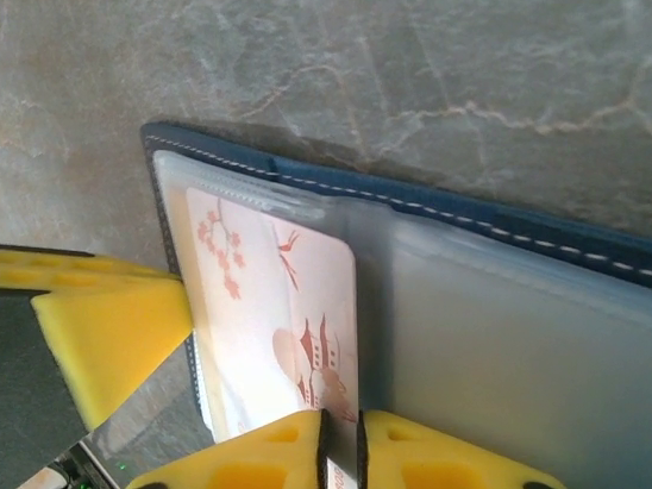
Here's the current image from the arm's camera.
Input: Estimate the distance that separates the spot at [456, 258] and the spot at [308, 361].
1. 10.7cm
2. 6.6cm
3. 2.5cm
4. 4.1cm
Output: 4
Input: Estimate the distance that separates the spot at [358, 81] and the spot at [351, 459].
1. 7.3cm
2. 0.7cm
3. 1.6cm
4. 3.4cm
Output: 1
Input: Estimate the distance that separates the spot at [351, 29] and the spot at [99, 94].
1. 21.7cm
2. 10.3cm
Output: 2
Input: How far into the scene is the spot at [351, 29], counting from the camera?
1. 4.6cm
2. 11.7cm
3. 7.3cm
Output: 3
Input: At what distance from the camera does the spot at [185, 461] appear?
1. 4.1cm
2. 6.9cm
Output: 2
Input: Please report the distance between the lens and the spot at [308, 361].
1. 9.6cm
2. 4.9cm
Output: 1
